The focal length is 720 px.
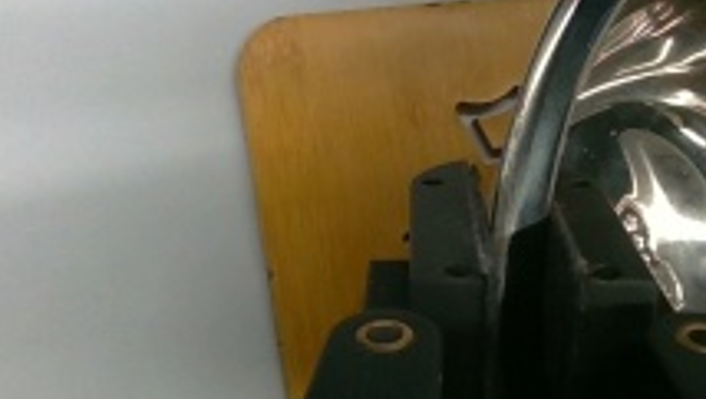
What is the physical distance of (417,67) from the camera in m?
0.162

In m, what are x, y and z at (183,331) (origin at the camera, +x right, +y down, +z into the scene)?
(-0.034, 0.027, 0.153)

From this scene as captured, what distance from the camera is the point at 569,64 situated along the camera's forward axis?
8.7 cm

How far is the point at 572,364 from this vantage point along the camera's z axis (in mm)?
74

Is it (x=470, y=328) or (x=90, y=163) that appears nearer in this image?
(x=470, y=328)

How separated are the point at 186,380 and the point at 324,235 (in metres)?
0.040

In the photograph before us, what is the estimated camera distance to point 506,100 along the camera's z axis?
16.3 centimetres

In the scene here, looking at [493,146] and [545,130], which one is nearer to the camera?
[545,130]

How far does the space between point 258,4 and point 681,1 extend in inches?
3.65

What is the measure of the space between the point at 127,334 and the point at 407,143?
0.070 m

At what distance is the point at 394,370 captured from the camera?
0.067 meters

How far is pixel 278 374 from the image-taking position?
15.3 centimetres

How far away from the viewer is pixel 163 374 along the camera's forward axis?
15.2 cm

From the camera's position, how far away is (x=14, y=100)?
0.157m

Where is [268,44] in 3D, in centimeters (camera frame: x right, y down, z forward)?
(-1.8, -3.4, 16.0)

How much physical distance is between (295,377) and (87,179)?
0.060m

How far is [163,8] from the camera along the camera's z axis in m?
0.162

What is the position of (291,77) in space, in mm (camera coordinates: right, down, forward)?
(-13, -27, 160)
